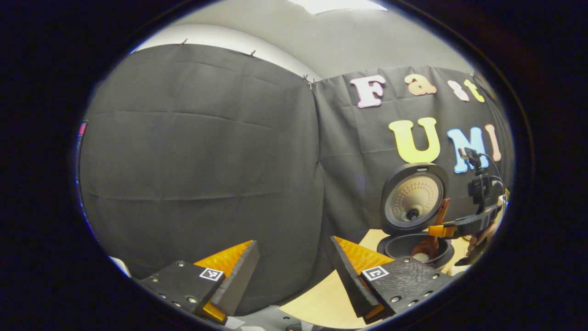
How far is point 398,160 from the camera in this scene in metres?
0.754

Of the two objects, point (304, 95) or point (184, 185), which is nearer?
point (184, 185)

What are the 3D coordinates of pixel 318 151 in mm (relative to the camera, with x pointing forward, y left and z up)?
(1116, -185, 126)

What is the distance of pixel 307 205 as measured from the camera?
0.941m

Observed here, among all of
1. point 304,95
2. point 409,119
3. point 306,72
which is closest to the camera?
point 409,119

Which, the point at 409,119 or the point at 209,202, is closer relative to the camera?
the point at 209,202

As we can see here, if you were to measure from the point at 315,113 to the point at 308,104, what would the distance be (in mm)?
114

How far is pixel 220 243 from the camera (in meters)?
0.518

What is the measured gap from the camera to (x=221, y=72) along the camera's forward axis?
0.617 metres

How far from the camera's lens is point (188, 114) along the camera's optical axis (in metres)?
0.492

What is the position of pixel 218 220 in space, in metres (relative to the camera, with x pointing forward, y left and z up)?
(0.544, 0.335, -0.274)

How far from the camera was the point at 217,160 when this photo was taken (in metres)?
0.591

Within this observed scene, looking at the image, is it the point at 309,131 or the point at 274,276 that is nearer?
the point at 274,276

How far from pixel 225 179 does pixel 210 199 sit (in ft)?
0.417

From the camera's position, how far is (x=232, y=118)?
66.8cm

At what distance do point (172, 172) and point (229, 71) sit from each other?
0.738 m

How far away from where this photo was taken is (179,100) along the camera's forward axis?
1.482 feet

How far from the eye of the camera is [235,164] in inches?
25.78

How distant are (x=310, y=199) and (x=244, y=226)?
0.501 metres

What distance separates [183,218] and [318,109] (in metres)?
1.284

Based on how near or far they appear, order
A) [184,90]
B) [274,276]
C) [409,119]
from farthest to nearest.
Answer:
[409,119], [274,276], [184,90]

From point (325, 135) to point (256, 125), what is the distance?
1.837ft

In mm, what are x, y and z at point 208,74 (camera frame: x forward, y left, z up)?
(555, 480, 584)
